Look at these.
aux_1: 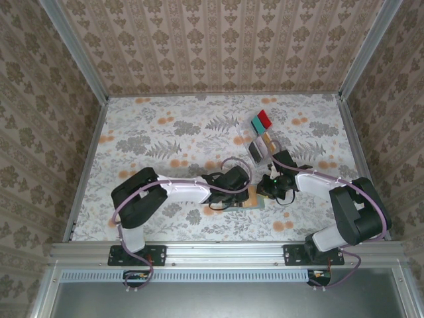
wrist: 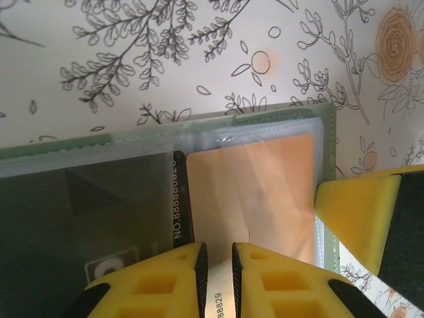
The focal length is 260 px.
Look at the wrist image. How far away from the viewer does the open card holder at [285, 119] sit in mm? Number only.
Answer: 110
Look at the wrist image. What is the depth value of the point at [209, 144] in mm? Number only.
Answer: 94
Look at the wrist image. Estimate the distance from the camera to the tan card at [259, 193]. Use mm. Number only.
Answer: 106
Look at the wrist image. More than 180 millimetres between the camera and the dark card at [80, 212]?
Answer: no
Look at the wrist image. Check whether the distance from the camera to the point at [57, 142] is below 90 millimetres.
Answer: yes
